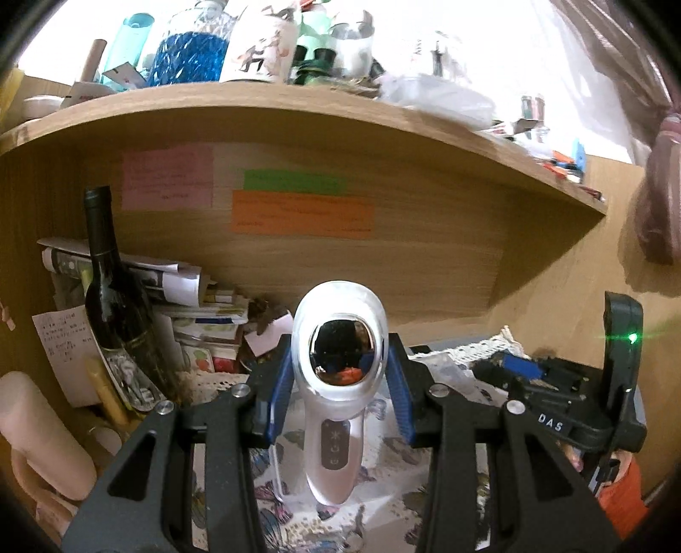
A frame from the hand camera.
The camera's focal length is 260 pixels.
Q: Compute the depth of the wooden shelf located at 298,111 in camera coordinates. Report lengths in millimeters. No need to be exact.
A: 121 millimeters
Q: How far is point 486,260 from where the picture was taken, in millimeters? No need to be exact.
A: 476 millimeters
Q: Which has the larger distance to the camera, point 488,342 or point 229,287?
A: point 488,342
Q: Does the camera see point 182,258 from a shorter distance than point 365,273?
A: yes
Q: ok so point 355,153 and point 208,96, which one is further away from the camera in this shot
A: point 355,153
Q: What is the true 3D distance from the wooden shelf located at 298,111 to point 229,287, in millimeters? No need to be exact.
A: 294 millimeters
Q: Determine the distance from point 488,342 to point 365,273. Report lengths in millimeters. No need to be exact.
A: 303 millimeters
